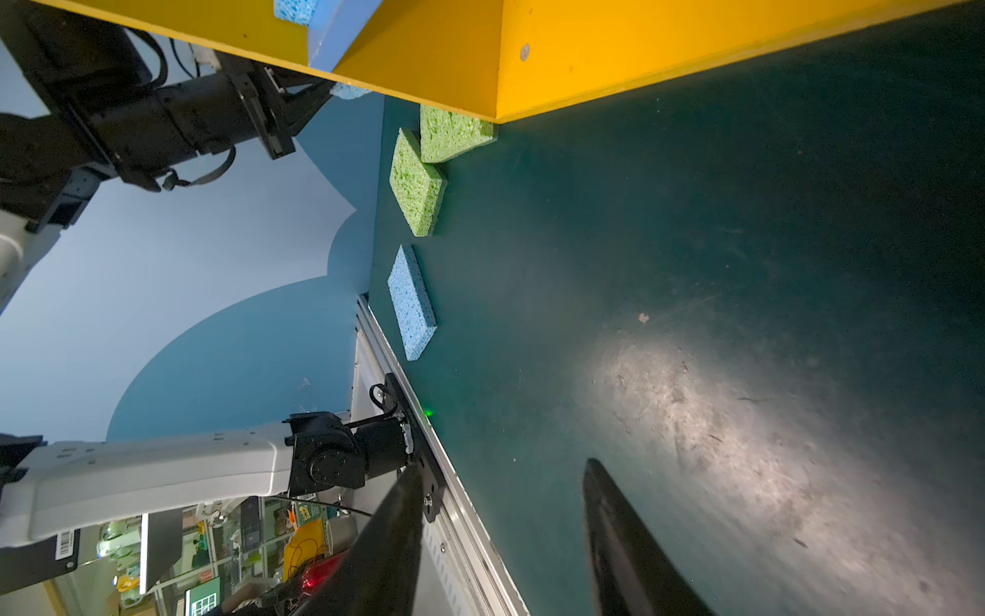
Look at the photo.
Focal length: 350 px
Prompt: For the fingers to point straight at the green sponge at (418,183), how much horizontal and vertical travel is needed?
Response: left by 7.9 centimeters; up by 1.0 centimeters

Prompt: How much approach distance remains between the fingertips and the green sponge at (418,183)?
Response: 32.4 centimeters

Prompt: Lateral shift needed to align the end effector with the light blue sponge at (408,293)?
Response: left by 10.5 centimeters

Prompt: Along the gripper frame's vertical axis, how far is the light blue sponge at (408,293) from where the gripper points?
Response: down by 12.0 centimeters

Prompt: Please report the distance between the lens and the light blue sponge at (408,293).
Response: 43.9 centimeters

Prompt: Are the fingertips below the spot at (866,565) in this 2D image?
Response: no

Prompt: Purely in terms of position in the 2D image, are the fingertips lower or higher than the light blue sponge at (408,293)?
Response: lower

